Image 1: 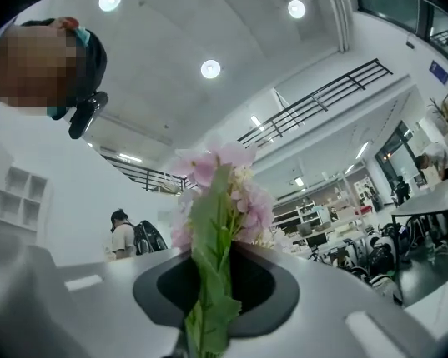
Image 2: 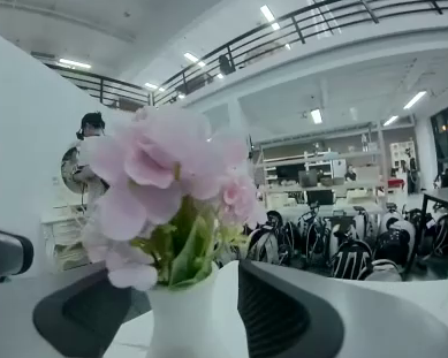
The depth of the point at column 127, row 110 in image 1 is 4.1 m.
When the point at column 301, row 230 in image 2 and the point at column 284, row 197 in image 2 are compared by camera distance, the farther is the point at column 284, row 197 in image 2.
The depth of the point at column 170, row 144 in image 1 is 6.1 m.
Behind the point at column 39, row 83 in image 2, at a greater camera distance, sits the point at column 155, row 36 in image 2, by 2.8 m.
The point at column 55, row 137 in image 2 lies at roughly 1.3 m from the camera.
